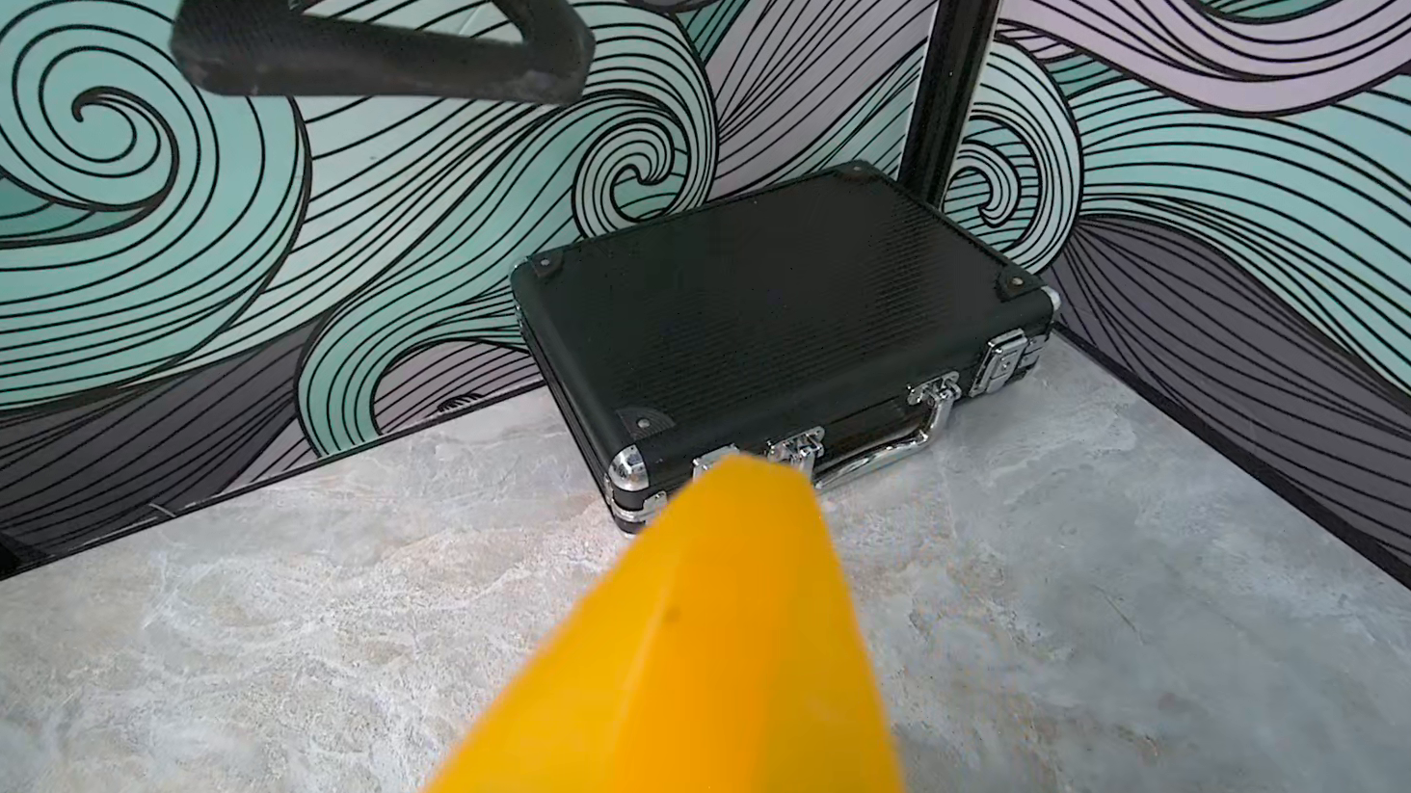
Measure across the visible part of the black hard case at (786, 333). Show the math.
True size ≈ 30.2 cm
Edges: (556, 400), (1018, 266)
Size in the image = √((1018 − 556)² + (400 − 266)²) = 481 px
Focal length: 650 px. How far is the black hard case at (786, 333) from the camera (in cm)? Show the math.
Depth = focal length × true size ÷ size in the image = 650 × 30.2 ÷ 481 = 40.8 cm
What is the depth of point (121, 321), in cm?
37.3
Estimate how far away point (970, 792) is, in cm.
28.4
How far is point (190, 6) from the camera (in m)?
0.12
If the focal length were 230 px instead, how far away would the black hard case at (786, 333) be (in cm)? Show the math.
Depth = focal length × true size ÷ size in the image = 230 × 30.2 ÷ 481 = 14.4 cm
